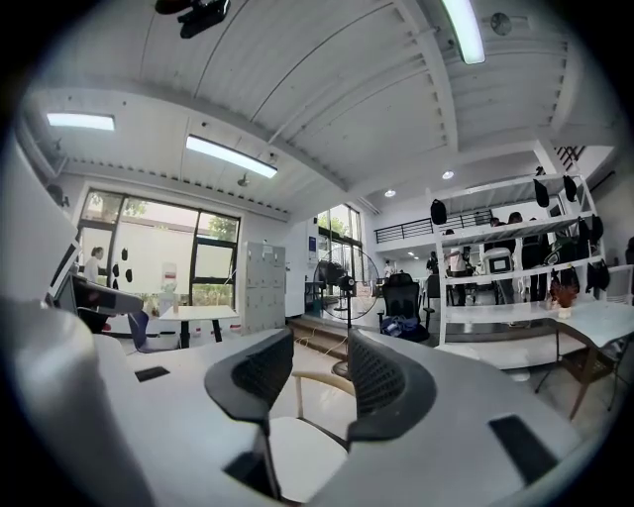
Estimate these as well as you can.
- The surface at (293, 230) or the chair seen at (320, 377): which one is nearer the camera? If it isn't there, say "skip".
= chair seen at (320, 377)
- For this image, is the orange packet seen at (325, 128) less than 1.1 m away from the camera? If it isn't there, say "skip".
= skip
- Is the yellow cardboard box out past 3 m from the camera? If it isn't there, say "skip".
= skip
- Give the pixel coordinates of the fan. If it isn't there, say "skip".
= (347, 282)
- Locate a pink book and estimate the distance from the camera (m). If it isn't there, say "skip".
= skip
